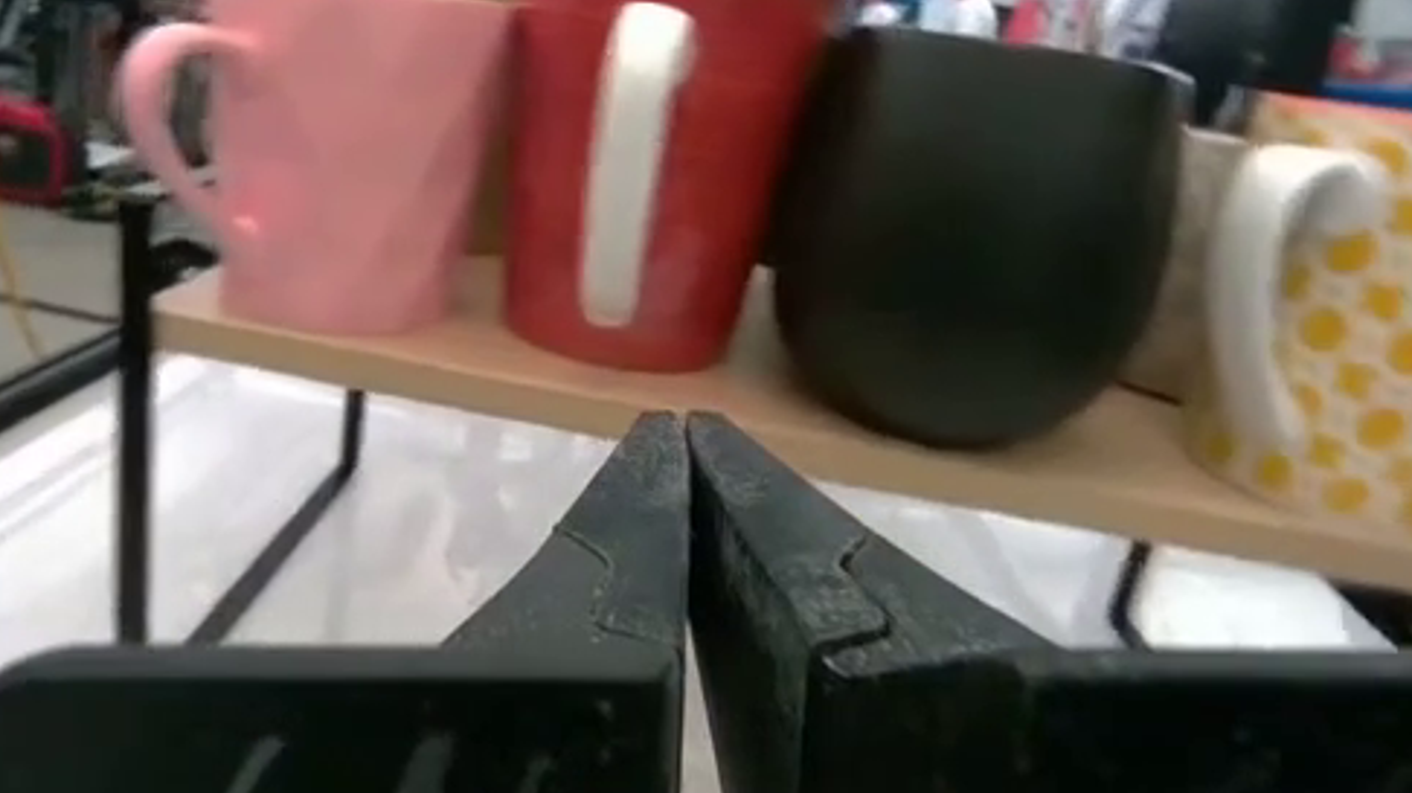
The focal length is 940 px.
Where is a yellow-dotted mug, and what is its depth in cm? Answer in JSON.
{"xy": [1369, 294], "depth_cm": 23.8}
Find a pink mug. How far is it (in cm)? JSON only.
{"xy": [338, 132], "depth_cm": 26.1}
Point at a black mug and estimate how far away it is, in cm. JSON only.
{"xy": [977, 239], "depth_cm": 23.5}
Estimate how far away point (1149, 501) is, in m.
0.261
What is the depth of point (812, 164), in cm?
26.2
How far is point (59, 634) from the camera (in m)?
0.361
